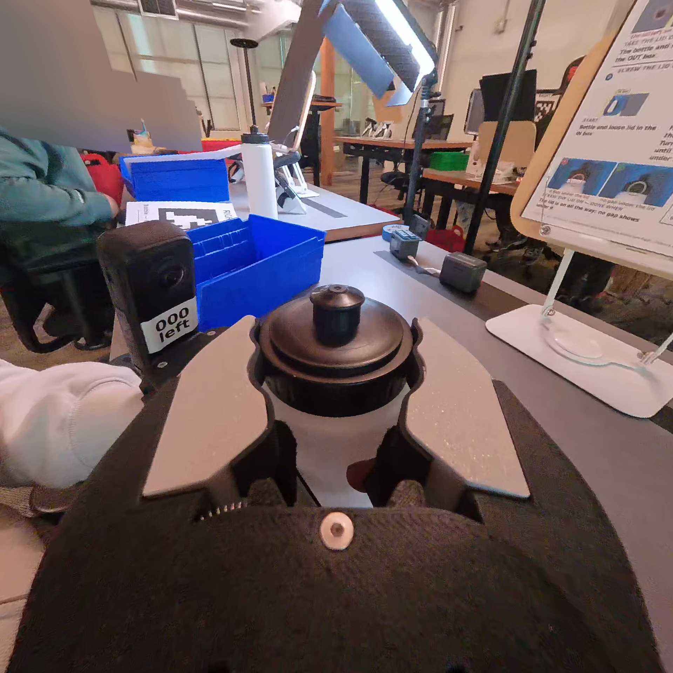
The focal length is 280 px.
In this image, the spot at pixel (612,73) is behind the spot at pixel (490,382) by roughly 0.241 m.
The segment joining the spot at pixel (585,115) and the spot at pixel (612,73) has a length of 0.040 m.
Of the spot at pixel (585,115) and the spot at pixel (36,274), the lower depth value goes to the spot at pixel (585,115).
